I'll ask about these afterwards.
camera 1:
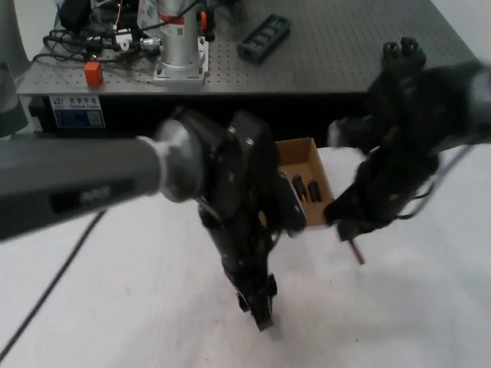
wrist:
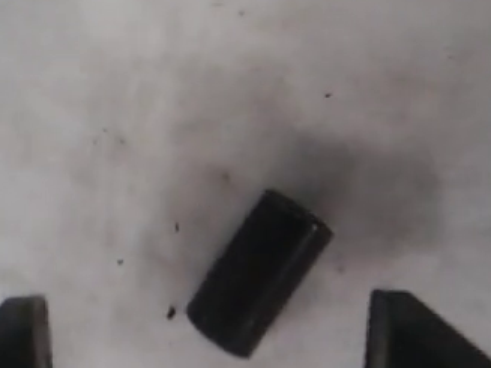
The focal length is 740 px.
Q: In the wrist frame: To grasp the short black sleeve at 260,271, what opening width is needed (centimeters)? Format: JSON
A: {"value_cm": 1.7}
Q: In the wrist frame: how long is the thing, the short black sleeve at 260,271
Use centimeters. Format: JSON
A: {"value_cm": 3.4}
